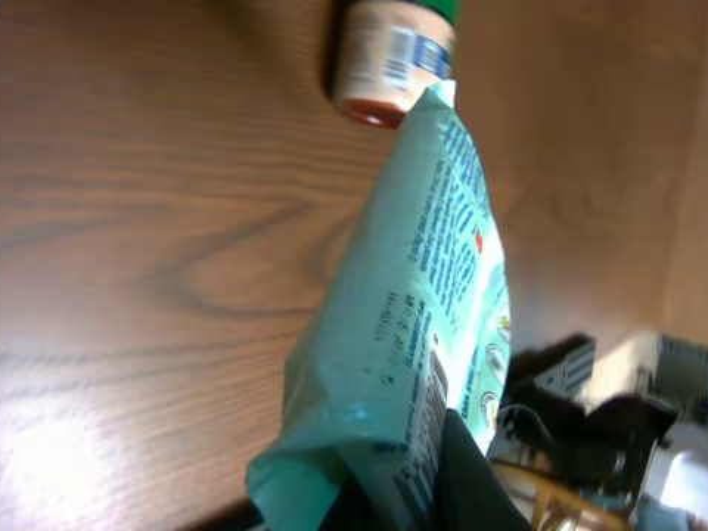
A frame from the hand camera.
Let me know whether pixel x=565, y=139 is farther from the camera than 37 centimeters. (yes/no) yes
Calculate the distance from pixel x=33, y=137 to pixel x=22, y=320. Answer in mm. 84 millimeters
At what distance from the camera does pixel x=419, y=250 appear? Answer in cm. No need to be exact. 10 centimeters
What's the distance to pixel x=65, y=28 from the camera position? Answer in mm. 220 millimeters
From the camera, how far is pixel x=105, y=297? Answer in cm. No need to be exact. 25 centimeters
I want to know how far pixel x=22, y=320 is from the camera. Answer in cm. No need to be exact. 23 centimeters
